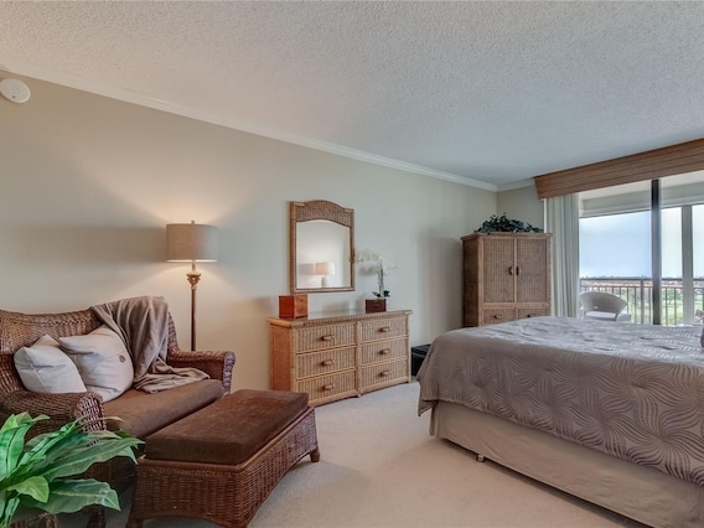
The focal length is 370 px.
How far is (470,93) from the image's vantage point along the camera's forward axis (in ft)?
8.63

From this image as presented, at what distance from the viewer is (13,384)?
5.85 feet

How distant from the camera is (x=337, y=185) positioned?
3.85 metres

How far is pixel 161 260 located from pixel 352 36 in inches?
80.0

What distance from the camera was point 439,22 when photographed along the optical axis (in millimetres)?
1889

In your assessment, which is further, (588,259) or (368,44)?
(588,259)

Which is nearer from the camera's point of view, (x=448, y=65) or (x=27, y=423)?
(x=27, y=423)

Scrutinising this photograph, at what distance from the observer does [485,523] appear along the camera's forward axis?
1720 mm

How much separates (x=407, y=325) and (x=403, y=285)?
2.07ft

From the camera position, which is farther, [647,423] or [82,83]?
[82,83]

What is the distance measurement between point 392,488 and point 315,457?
1.72 ft

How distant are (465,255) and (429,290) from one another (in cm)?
69

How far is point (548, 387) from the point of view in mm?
1926

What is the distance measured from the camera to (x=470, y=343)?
236 centimetres

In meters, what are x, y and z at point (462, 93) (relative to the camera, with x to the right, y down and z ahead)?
(0.78, -1.20, 2.63)

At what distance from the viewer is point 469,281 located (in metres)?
4.71

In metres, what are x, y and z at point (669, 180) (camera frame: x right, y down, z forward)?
(3.41, -0.90, 3.99)

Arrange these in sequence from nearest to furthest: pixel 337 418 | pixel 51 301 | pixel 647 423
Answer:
pixel 647 423
pixel 51 301
pixel 337 418

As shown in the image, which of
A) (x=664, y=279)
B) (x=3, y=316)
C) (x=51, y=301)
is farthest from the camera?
(x=664, y=279)

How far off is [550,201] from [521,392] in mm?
3610

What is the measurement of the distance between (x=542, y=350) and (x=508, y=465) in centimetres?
70

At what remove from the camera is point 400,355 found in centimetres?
386

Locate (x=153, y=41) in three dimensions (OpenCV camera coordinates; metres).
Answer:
(-1.09, -1.22, 2.06)
